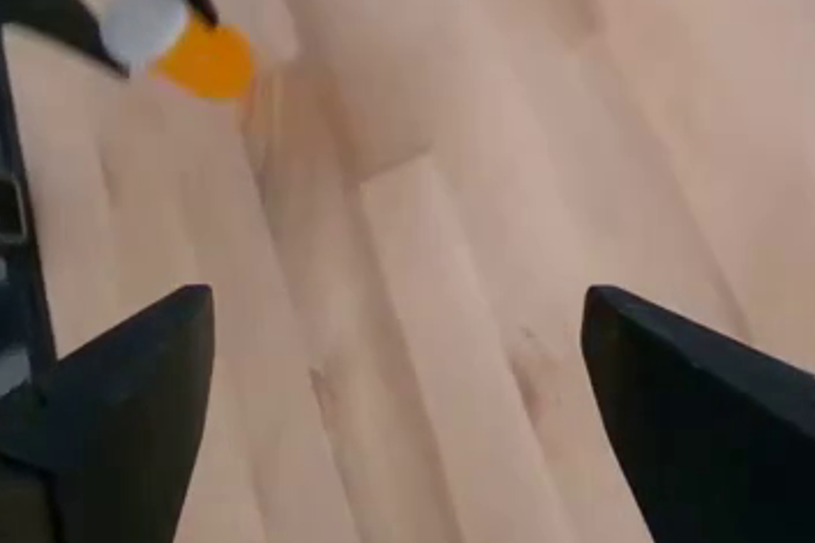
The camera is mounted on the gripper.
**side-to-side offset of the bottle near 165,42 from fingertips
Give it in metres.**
Left: 0.086 metres.

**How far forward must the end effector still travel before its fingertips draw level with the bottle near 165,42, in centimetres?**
22.9 centimetres.

